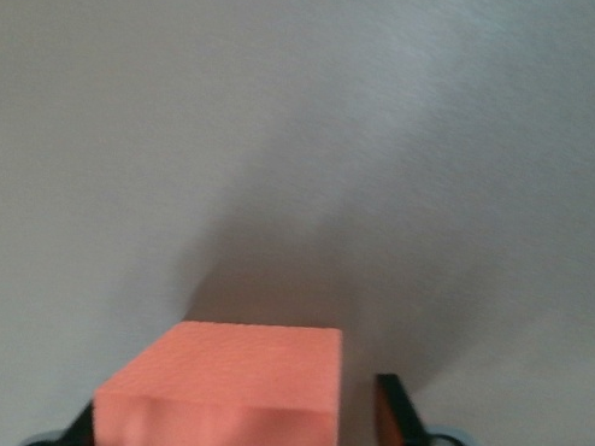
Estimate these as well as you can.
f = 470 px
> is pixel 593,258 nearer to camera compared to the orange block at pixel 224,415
No
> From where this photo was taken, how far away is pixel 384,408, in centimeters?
13.8 centimeters.
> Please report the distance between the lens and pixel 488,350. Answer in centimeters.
That's 16.0 centimeters.
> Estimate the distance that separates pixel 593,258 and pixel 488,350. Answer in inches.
Best guess: 1.8 inches.
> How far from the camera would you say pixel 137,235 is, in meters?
Its depth is about 0.175 meters.
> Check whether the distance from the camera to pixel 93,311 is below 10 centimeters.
No
